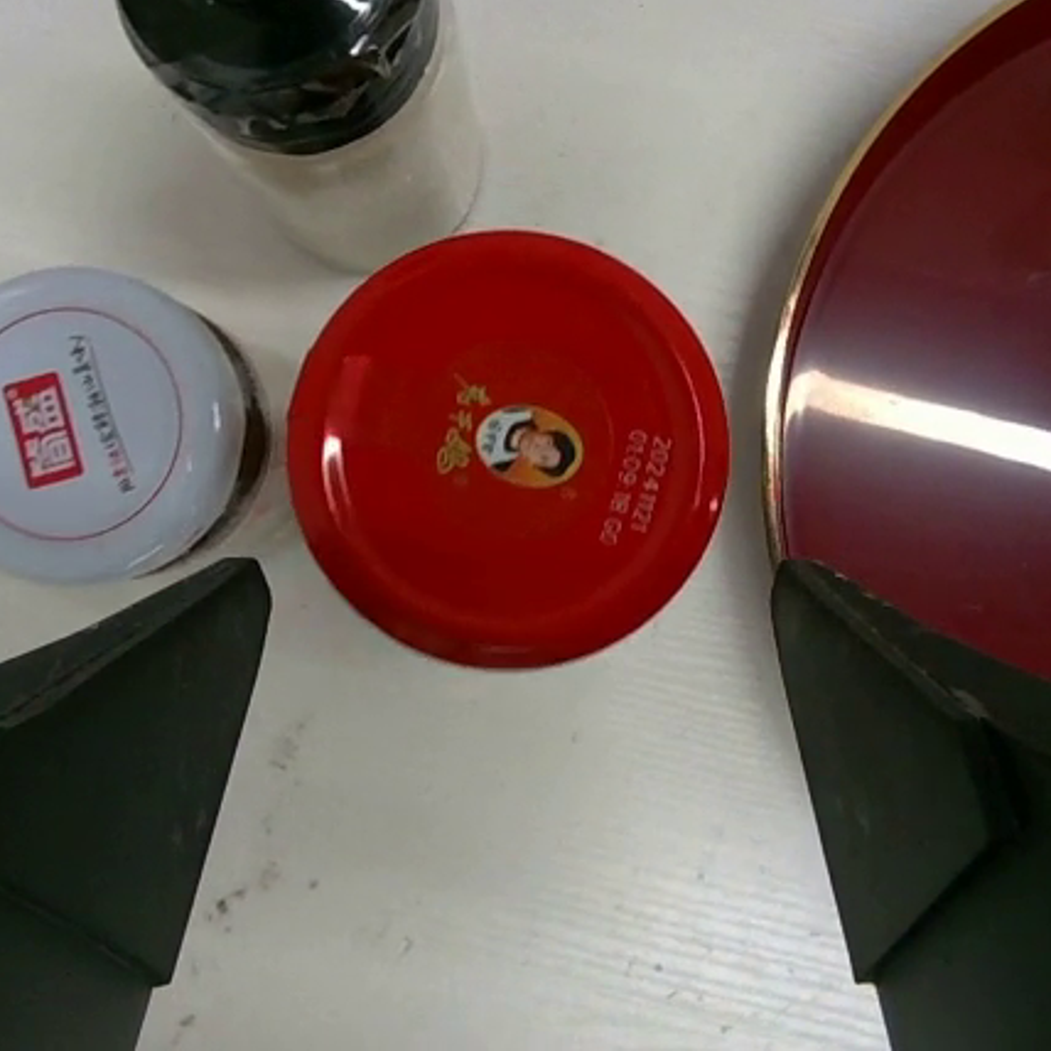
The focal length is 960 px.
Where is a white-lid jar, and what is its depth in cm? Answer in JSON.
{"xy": [87, 423], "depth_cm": 17.8}
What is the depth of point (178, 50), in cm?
16.7
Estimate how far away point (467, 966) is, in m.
0.27
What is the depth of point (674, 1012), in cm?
26.8
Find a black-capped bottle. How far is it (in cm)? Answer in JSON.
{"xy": [283, 1], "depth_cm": 16.2}
